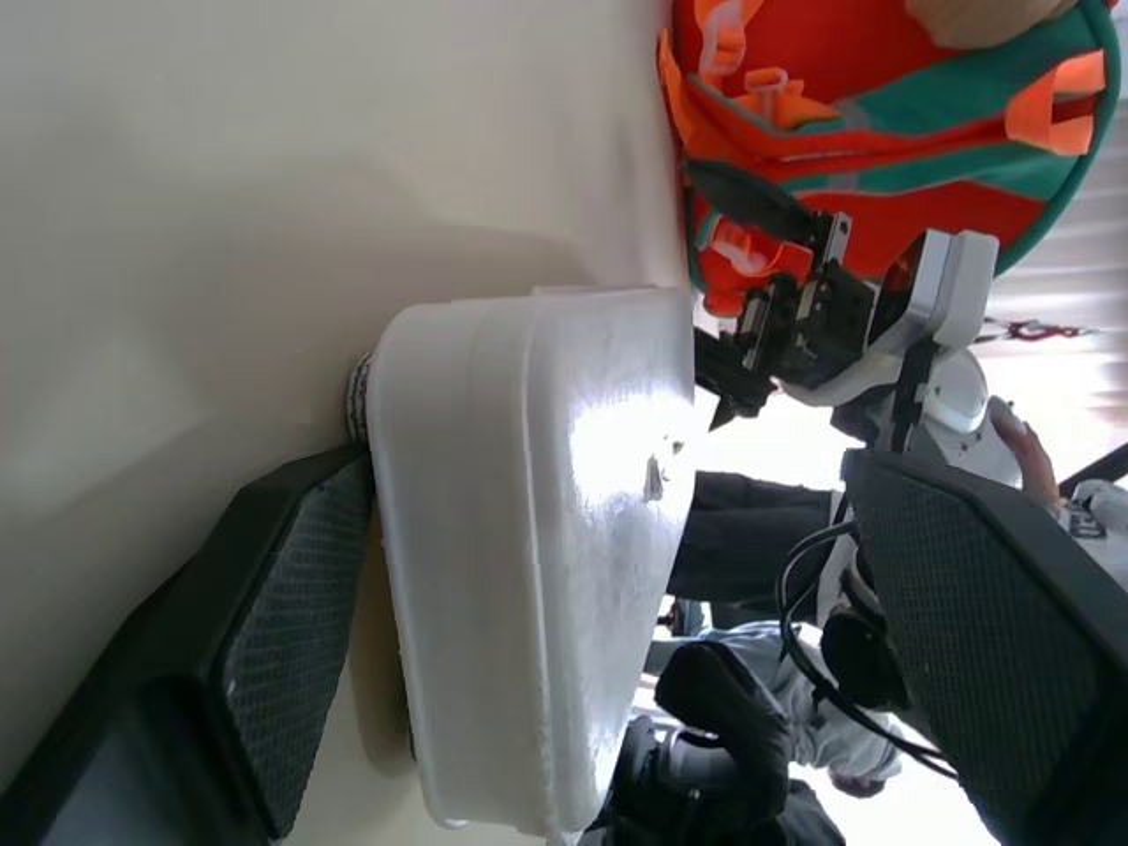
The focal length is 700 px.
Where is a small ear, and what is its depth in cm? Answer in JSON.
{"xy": [742, 194], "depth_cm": 31.0}
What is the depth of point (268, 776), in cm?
6.3
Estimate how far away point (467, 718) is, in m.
0.09
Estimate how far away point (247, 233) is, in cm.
8.3
